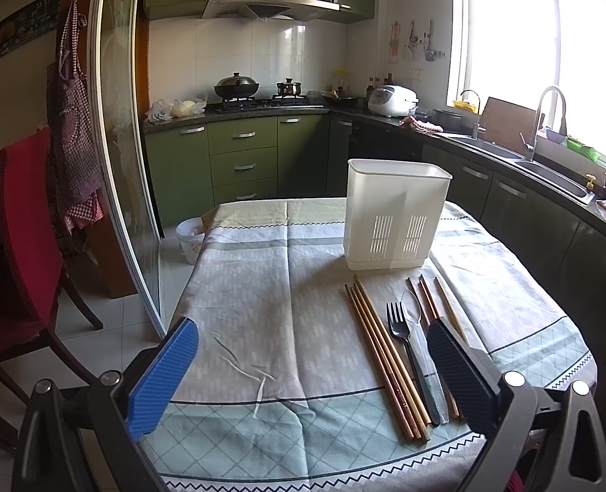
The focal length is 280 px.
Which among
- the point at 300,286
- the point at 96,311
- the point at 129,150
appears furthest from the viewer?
the point at 96,311

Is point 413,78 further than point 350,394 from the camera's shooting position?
Yes

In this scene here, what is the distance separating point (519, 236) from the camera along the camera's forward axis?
0.807m

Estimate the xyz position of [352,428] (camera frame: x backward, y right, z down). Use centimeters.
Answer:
(-21.5, 4.4, 17.1)

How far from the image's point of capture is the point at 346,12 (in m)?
1.556

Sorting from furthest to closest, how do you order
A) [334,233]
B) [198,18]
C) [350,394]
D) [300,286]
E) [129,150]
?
[198,18]
[129,150]
[334,233]
[300,286]
[350,394]

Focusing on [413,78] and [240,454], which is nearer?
[240,454]

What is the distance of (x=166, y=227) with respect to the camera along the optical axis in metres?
1.769

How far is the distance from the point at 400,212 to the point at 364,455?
0.982ft

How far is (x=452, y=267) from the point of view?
42.1cm

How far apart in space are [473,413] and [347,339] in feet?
0.829

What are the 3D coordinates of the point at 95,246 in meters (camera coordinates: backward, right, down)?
(-1.097, -1.034, 0.003)

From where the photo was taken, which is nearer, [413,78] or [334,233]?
[334,233]

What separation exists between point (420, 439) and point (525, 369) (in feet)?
0.582

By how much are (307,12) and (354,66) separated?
682mm

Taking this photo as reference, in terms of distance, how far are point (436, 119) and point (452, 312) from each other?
4.944 feet

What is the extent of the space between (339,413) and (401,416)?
6.1cm

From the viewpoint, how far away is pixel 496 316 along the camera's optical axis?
12.67 inches

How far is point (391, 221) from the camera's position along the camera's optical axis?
1.208 feet

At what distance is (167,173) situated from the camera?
61.81 inches

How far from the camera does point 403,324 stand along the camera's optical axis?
0.321 metres

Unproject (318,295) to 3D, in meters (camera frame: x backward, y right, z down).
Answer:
(-0.373, 0.021, 0.067)

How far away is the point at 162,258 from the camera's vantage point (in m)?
1.599
